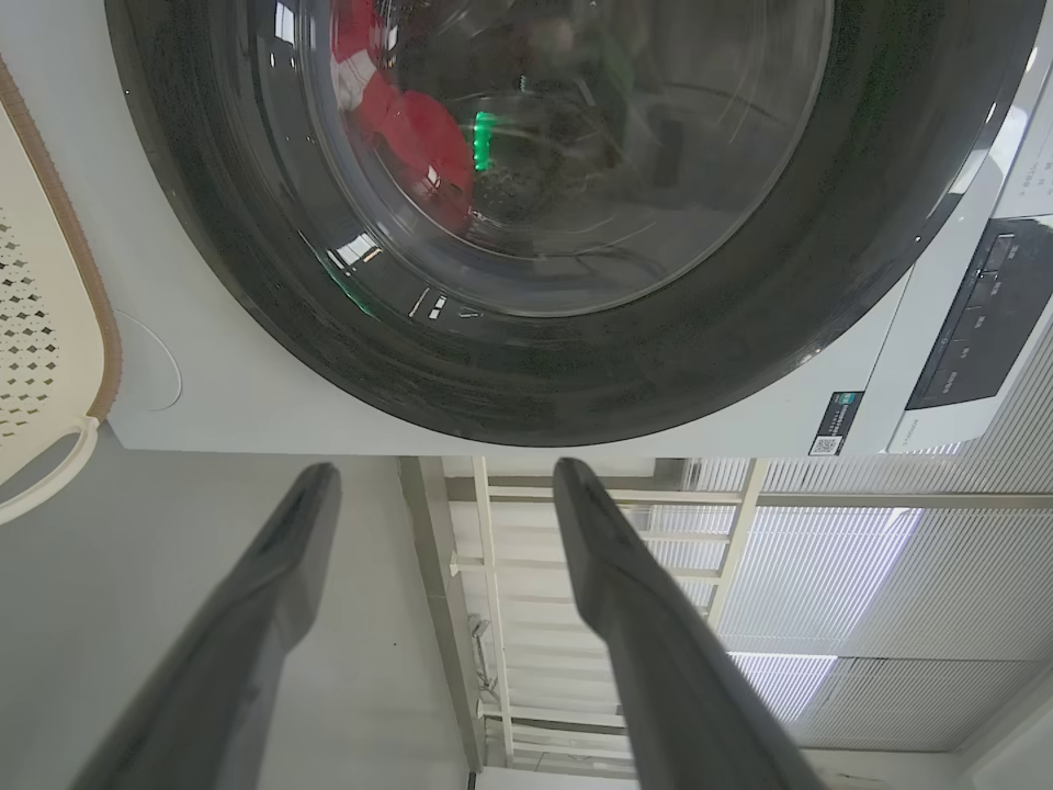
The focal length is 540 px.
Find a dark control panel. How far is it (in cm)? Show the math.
Location: (1000, 313)
Edges: (942, 406), (1042, 215)
Size in the image = √((1042 − 942)² + (406 − 215)²) = 216 px
Physical size ≈ 13.8 cm
Distance from the camera = focal length × physical size / size in the image = 540 × 13.8 / 216 = 34.5 cm
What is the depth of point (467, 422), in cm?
41.4
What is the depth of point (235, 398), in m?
0.476
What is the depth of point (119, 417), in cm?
51.6
